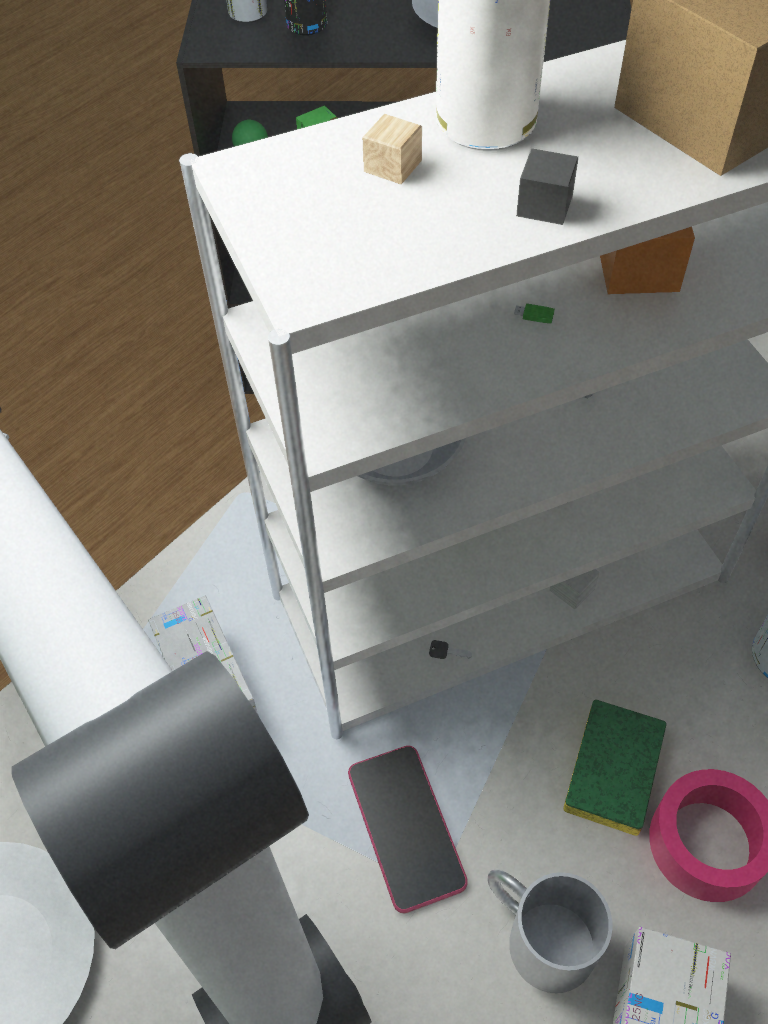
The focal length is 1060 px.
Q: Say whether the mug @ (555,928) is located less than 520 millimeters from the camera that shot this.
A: No
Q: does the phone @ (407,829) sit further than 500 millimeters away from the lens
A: Yes
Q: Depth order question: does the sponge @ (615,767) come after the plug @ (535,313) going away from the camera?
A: Yes
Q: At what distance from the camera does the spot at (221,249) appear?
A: 2060 millimeters
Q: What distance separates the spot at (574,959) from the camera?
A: 920 millimeters
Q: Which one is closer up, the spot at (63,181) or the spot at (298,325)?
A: The spot at (298,325)
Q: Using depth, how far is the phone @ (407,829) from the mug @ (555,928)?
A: 157 millimeters
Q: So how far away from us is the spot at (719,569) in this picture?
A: 1127 millimeters
